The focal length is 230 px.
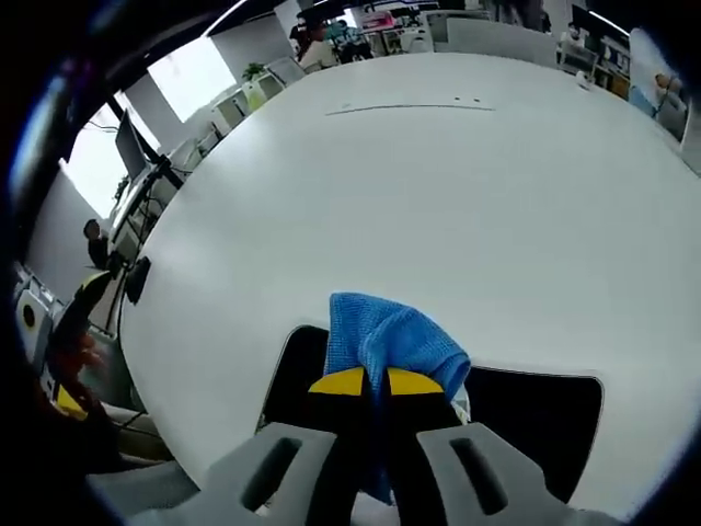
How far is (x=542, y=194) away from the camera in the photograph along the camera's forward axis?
159 mm

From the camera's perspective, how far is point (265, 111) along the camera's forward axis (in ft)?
1.842

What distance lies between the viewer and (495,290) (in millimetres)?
136

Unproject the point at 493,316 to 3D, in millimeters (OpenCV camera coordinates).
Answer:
(84, 32, 129)

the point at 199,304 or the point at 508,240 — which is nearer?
the point at 508,240

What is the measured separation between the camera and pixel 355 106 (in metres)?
0.344

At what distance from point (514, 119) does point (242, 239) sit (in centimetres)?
39.5

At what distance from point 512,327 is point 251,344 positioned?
0.196 metres

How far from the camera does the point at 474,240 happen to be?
159mm

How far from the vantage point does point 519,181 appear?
0.173 m

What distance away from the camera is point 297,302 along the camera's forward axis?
176 millimetres

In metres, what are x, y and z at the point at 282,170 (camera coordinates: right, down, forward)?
(-0.113, -0.136, 0.291)

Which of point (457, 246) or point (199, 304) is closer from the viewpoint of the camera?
point (457, 246)

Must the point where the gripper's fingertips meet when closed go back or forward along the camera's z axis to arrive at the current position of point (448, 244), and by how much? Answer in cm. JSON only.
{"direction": "forward", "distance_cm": 3.6}

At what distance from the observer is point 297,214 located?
0.230 metres

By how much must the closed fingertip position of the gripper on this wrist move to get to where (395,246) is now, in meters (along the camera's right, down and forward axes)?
(0.015, -0.071, 0.048)

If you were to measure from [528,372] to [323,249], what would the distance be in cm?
18.1

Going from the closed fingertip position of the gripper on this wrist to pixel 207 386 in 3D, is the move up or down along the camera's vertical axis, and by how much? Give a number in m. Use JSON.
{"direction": "down", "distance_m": 0.058}

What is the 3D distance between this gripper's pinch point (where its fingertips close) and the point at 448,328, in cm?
4.7

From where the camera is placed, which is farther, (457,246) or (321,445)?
(457,246)

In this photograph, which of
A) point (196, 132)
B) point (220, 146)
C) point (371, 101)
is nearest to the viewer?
point (371, 101)

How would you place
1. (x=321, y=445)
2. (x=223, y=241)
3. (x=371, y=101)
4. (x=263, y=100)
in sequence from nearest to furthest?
1. (x=321, y=445)
2. (x=223, y=241)
3. (x=371, y=101)
4. (x=263, y=100)

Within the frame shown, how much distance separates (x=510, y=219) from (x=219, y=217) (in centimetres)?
35.8

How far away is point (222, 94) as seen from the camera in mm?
2876

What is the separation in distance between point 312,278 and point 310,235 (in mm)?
47

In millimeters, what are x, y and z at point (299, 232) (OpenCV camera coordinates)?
(-60, -33, 214)

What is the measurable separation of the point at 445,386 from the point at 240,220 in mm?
281
